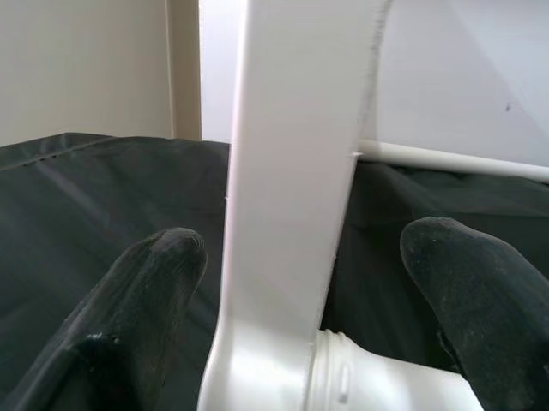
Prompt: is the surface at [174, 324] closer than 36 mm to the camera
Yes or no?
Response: No.

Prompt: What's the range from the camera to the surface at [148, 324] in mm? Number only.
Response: 67

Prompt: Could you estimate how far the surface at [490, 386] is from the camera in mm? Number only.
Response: 67

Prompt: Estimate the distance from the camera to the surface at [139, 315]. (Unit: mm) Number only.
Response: 64

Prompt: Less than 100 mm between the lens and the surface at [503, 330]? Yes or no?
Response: Yes.

